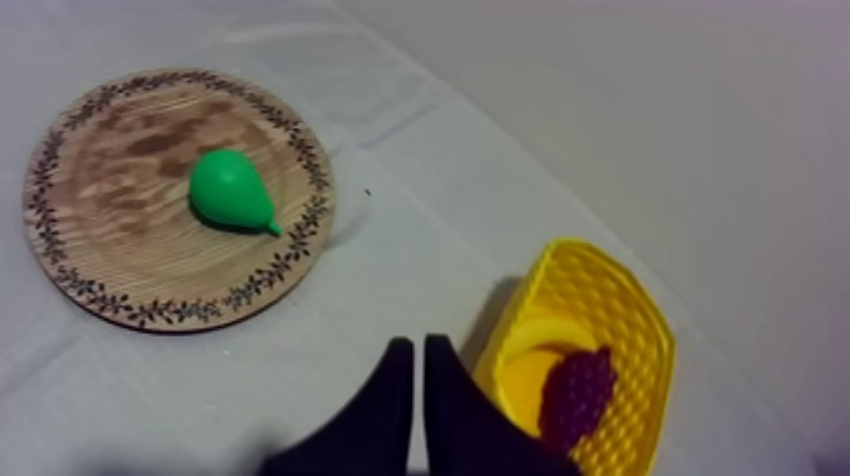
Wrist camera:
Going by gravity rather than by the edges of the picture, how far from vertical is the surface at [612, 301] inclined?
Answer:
7 degrees.
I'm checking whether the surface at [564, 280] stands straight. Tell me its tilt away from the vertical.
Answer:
9 degrees.
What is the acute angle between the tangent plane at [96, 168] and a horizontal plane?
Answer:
2 degrees.
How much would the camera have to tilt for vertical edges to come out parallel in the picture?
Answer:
49 degrees.
